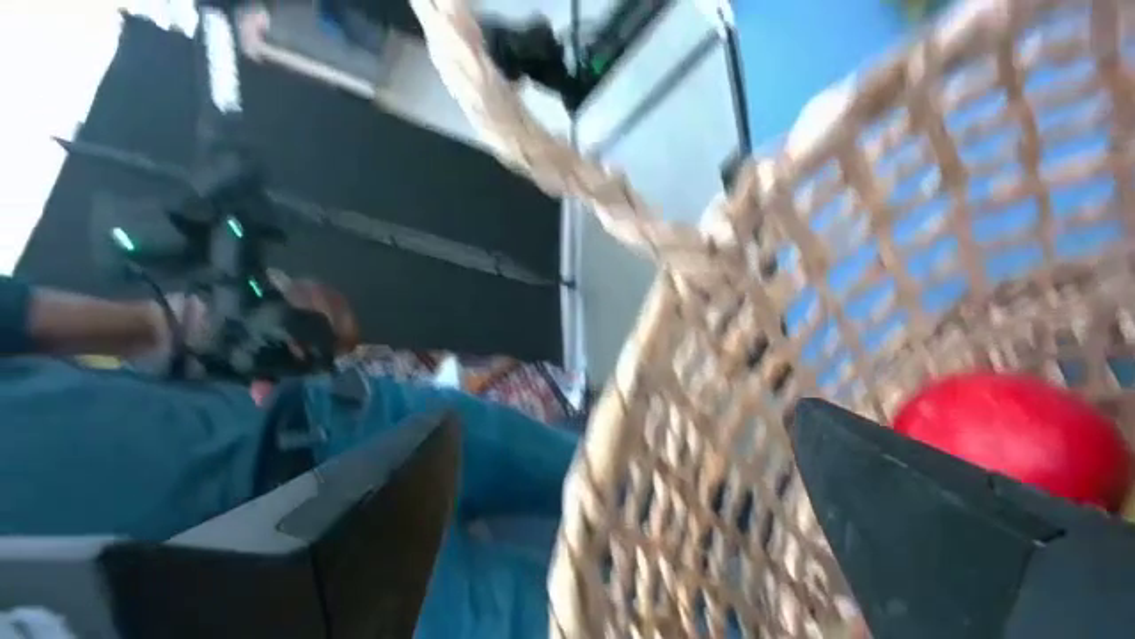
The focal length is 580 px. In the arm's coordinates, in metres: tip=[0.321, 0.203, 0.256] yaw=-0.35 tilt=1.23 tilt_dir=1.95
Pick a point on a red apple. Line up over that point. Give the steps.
Red apple: pixel (1002, 435)
Where the gripper would land: (1114, 491)
Error right in the image ~ -0.019 m
Error up in the image ~ 0.021 m
Image right, in the arm's axes = (cos(yaw), sin(yaw)) = (cos(-0.35), sin(-0.35)) = (0.939, -0.343)
Image up, in the arm's axes = (-sin(yaw), cos(yaw)) = (0.343, 0.939)
Move = error right * image right + error up * image up = -0.019 * (0.939, -0.343) + 0.021 * (0.343, 0.939) = (-0.011, 0.026) m
New position = tip + move = (0.321, 0.203) + (-0.011, 0.026) = (0.310, 0.229) m
Distance to move = sqrt((-0.011)**2 + 0.026**2) = 0.028 m
Already lined up (within 0.02 m)? 0.028 >= 0.02, so no
